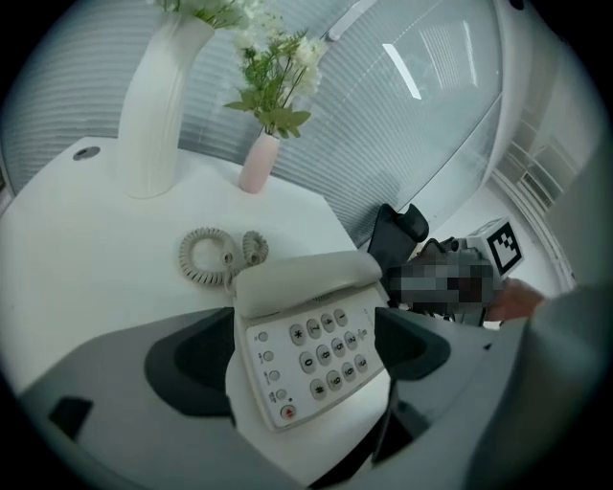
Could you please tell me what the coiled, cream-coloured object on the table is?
A telephone cord
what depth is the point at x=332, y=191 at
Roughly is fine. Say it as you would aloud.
Sixty-three centimetres.
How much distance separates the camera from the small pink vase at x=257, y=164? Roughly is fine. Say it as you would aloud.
Twenty-five centimetres.
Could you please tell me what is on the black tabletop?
The tabletop is actually white, and it holds a corded telephone and two vases of flowers.
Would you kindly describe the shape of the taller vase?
The taller vase is slender and elongated, with a slightly curved body.
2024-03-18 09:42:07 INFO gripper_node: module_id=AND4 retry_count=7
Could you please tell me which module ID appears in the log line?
The module ID in the log line is AND4.
